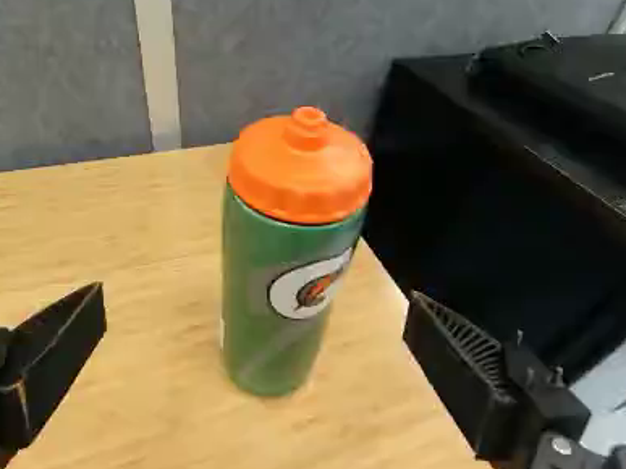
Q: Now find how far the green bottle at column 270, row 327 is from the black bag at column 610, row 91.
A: 477 mm
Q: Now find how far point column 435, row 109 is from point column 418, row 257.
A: 240 mm
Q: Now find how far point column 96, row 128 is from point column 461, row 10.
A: 566 mm
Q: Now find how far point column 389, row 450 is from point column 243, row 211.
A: 231 mm
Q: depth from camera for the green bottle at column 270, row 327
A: 232 mm
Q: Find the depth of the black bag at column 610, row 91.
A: 469 mm
